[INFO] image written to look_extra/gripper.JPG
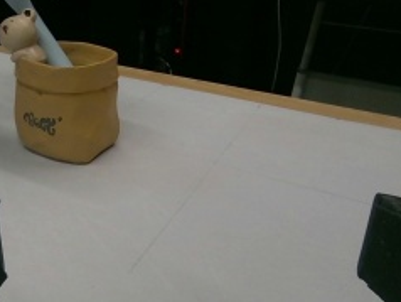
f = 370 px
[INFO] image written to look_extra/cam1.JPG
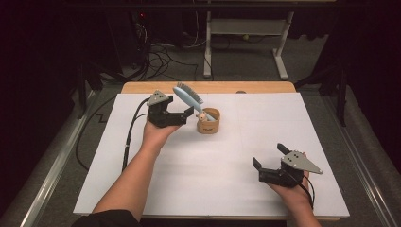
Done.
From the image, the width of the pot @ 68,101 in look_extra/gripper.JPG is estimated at 3.0 inches.
